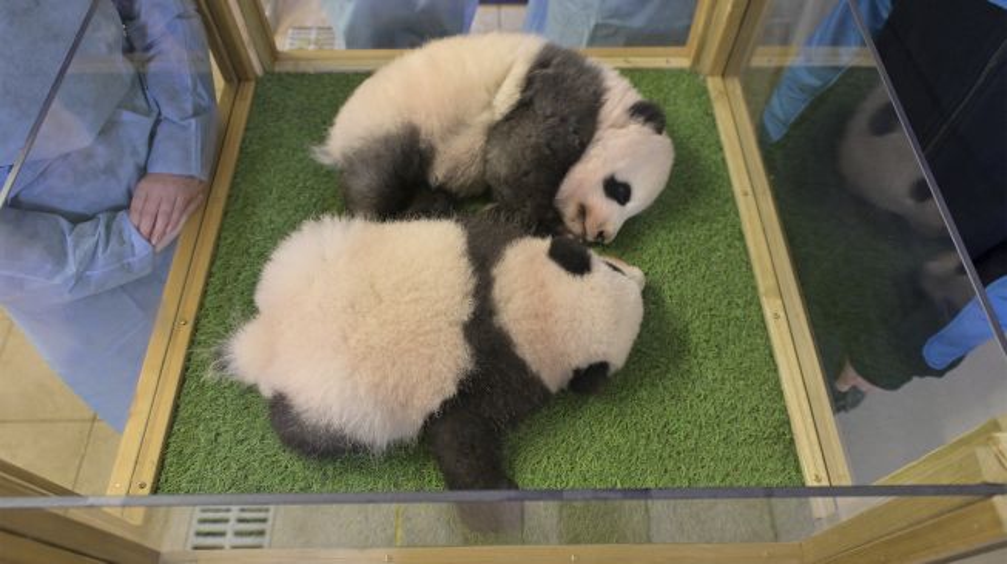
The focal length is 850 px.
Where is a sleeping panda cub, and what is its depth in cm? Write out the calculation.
Position in the image: (427, 335)
Endpoints: (221, 353), (640, 316)
Apparent size = sqrt((640 - 221)**2 + (353 - 316)**2) = 421 px
Actual size ~ 54.6 cm
Distance = focal length * actual size / apparent size = 850 * 54.6 / 421 = 110.2 cm
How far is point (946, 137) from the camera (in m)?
1.19
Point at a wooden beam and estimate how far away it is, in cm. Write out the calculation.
Position in the image: (176, 322)
Endpoints: (127, 492), (247, 82)
Apparent size = sqrt((247 - 127)**2 + (492 - 82)**2) = 427 px
Actual size ~ 60.9 cm
Distance = focal length * actual size / apparent size = 850 * 60.9 / 427 = 121.2 cm
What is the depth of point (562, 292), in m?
1.13
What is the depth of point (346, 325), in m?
1.06
